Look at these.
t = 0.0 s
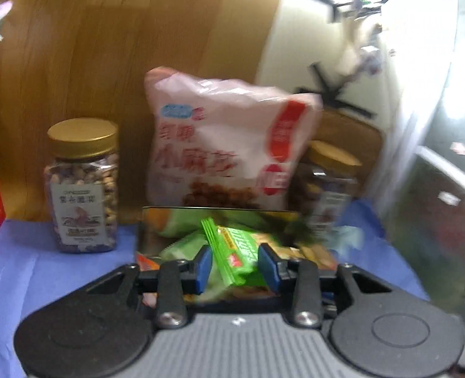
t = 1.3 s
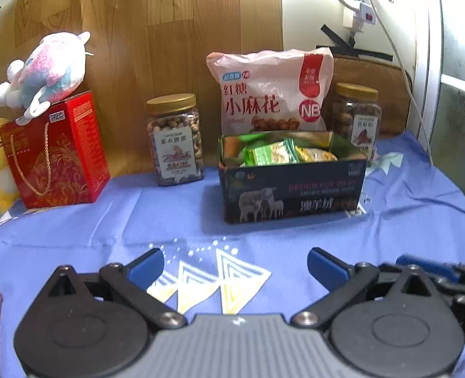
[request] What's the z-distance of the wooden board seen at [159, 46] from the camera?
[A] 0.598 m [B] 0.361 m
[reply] [B] 0.361 m
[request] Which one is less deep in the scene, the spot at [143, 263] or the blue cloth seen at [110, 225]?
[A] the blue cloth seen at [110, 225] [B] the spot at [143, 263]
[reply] [B] the spot at [143, 263]
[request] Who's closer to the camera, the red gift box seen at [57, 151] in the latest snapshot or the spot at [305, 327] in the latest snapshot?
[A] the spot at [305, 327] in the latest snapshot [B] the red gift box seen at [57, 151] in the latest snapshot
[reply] [A] the spot at [305, 327] in the latest snapshot
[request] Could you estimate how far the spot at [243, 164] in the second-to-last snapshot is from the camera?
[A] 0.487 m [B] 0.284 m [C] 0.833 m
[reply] [B] 0.284 m
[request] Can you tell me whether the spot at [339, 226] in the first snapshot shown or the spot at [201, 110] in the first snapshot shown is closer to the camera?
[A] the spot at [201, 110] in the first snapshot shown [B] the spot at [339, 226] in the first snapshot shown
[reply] [A] the spot at [201, 110] in the first snapshot shown
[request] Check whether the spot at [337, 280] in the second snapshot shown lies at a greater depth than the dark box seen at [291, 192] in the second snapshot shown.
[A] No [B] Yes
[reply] [A] No
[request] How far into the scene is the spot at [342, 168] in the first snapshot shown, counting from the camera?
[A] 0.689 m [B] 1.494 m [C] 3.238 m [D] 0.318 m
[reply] [D] 0.318 m
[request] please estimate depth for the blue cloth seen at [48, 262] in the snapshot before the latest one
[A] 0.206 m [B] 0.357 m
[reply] [A] 0.206 m
